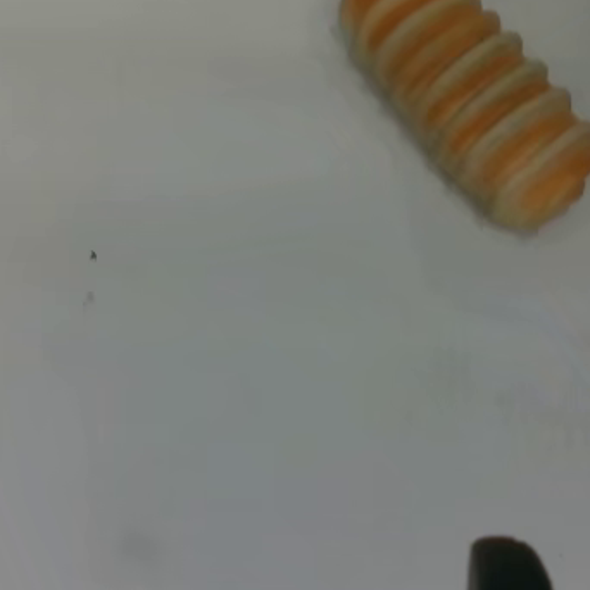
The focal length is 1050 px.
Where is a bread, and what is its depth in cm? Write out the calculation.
Position in the image: (471, 88)
Edge pixels: (412, 135), (520, 39)
Apparent span = sqrt((520 - 412)^2 + (135 - 39)^2) = 144 px
Physical span: about 6.4 cm
Distance = focal length * physical span / apparent span = 1050 * 6.4 / 144 = 46.7 cm
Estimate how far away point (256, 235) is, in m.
0.482
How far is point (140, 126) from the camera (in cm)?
49.4
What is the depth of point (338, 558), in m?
0.438
